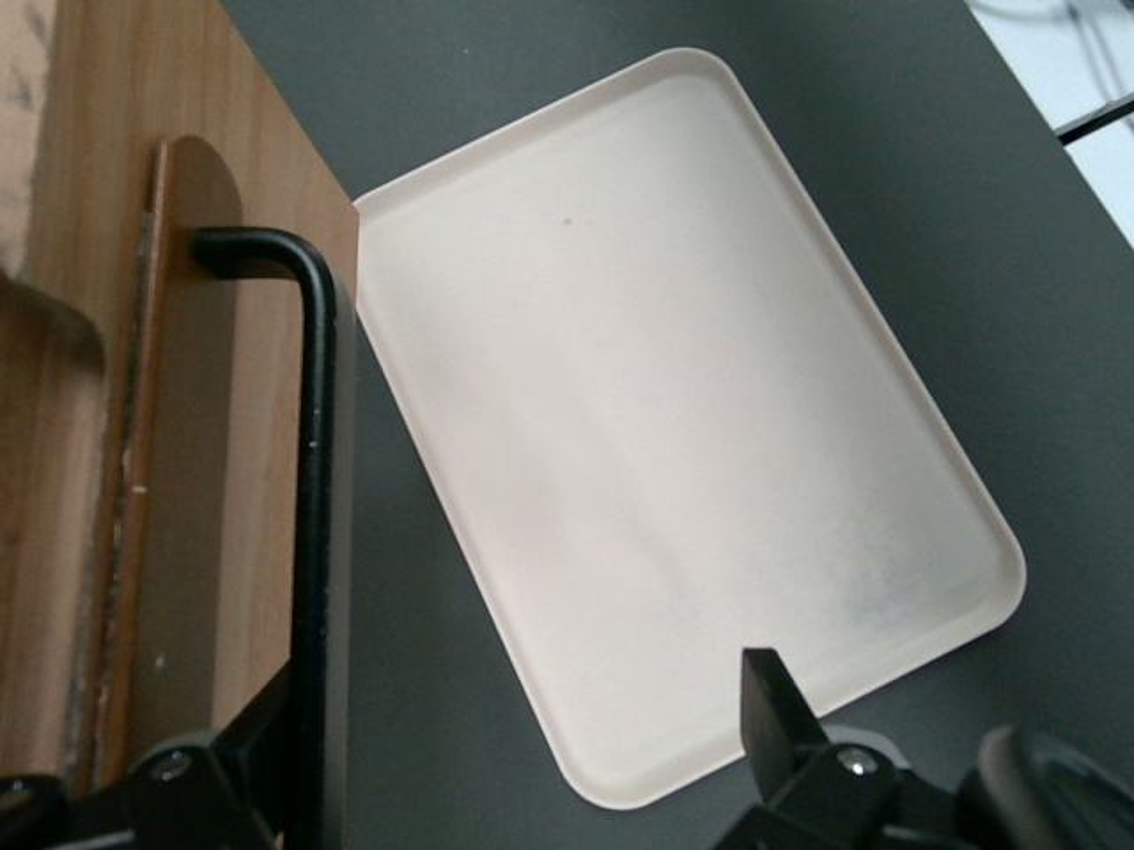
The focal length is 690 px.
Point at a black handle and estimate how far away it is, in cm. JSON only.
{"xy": [234, 252], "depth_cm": 15.3}
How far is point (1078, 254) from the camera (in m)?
0.382
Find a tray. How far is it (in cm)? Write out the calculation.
Location: (691, 455)
Edges: (518, 122), (817, 711)
Apparent size = √((817 - 518)² + (711 - 122)²) = 661 px
True size ≈ 37.6 cm
Distance = focal length · true size / apparent size = 690 · 37.6 / 661 = 39.2 cm
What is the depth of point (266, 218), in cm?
19.5
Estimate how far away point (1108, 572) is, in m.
0.354
